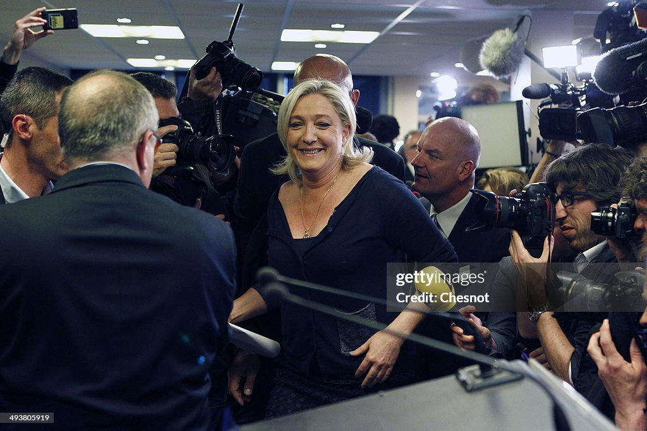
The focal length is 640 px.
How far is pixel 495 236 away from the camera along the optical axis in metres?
2.11

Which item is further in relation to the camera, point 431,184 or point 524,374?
point 431,184

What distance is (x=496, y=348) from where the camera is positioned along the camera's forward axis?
6.38 feet

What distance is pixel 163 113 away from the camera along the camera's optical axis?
197 cm

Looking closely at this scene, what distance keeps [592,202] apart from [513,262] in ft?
0.97

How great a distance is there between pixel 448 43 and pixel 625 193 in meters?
5.62

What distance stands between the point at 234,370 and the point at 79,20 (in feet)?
15.8

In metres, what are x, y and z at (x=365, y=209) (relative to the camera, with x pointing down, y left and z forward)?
(-0.01, -0.11, 1.62)

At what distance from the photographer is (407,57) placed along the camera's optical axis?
26.1 ft

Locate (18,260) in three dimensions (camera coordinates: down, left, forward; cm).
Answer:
(7, 46, 97)

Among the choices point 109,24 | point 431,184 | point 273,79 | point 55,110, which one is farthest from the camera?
point 273,79

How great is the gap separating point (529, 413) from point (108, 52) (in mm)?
7700

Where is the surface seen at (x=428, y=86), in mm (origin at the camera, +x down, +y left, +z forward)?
(-2059, -1662, 10203)

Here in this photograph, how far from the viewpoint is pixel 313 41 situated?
6797 millimetres

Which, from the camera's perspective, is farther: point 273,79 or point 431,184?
point 273,79

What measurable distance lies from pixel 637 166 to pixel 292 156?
886 millimetres

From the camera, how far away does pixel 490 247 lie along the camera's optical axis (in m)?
2.09

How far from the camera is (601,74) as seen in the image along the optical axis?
2.18 m

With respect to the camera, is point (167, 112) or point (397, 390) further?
point (167, 112)

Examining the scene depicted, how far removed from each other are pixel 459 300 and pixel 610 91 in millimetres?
923

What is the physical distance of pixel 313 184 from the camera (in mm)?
1749

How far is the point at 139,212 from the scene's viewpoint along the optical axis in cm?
102

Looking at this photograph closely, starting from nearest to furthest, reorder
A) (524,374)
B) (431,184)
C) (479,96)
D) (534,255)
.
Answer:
1. (524,374)
2. (534,255)
3. (431,184)
4. (479,96)
